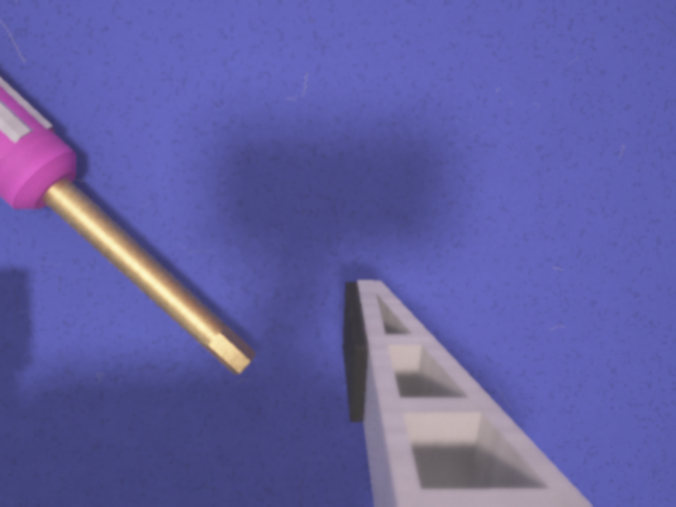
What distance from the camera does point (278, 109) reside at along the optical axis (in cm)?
14.0

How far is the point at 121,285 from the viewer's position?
0.453 ft

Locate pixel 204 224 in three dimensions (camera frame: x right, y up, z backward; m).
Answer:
(-0.033, 0.007, -0.140)

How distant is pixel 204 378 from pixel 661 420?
12.4cm

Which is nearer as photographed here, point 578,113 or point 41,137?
point 41,137

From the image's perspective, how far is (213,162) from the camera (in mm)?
139

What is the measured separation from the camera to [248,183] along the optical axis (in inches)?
5.54

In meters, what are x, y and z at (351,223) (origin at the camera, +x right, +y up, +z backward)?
(0.003, 0.008, -0.145)

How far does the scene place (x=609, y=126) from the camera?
0.152 metres

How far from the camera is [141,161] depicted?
0.449 feet

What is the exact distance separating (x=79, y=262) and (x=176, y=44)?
5.8 cm

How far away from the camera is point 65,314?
0.137 m

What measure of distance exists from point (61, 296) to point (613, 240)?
0.142 metres

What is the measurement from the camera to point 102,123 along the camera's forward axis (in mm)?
135

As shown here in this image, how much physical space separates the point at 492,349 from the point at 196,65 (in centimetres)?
10.4

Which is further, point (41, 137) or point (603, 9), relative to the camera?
point (603, 9)
